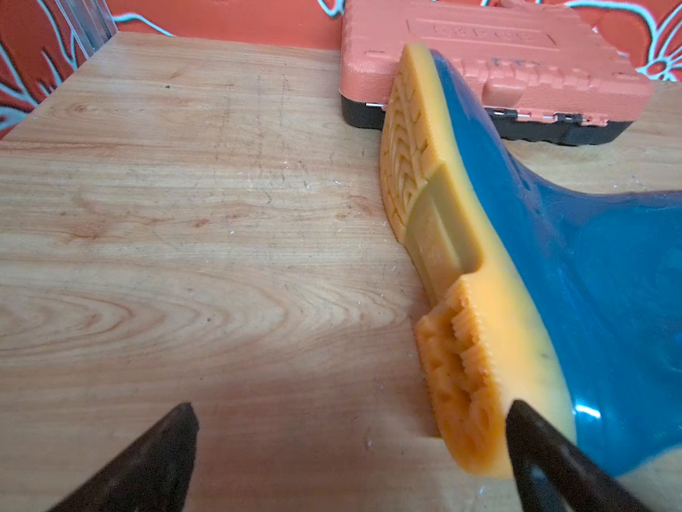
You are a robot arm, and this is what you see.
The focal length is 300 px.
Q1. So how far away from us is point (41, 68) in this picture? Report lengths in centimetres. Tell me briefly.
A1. It's 33.2 cm away.

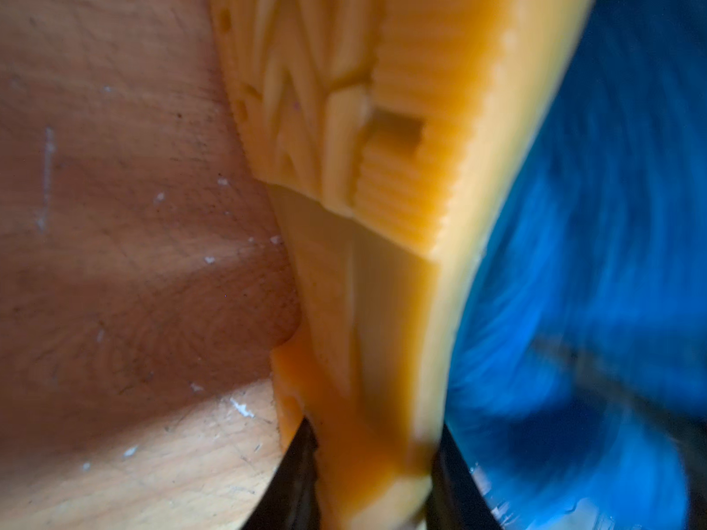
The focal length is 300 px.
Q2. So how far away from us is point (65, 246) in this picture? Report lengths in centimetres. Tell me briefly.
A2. It's 7.4 cm away.

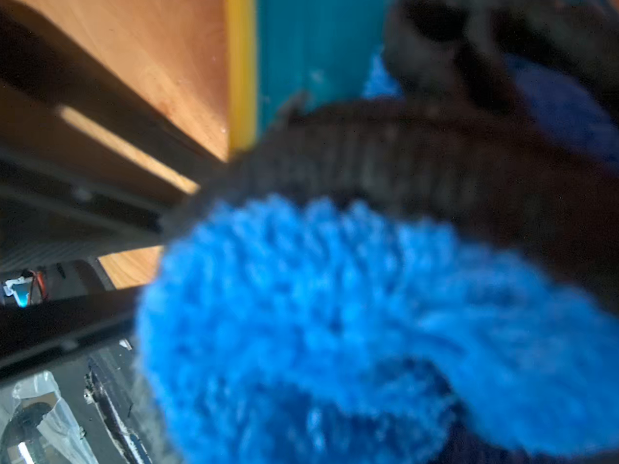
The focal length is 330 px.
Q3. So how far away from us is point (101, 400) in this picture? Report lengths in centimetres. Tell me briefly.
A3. It's 26.0 cm away.

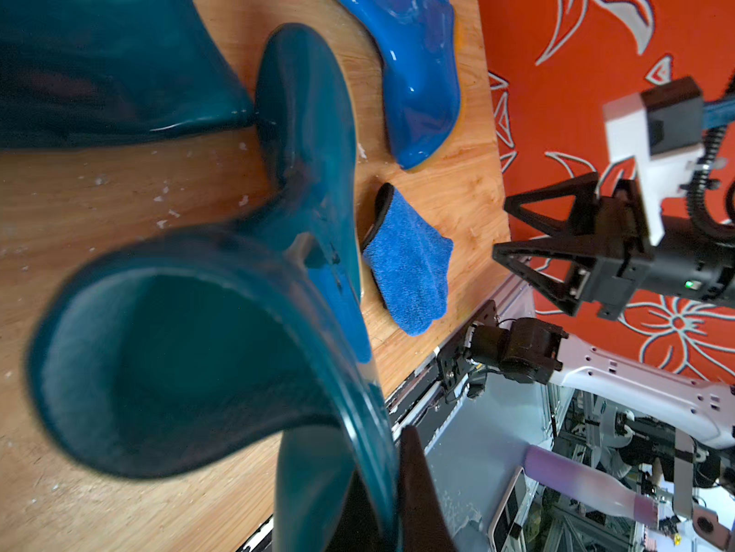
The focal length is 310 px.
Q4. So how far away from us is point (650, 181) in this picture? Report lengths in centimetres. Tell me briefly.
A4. It's 19.4 cm away.

